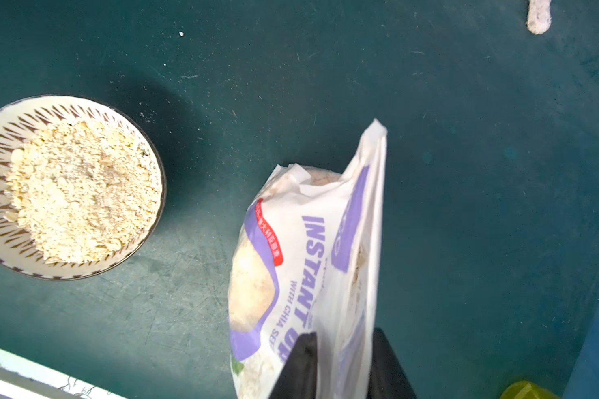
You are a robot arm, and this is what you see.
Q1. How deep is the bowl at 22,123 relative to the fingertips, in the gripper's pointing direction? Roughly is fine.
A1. 12 centimeters.

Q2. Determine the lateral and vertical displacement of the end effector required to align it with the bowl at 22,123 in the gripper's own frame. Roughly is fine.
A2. Left 21 centimeters and up 5 centimeters.

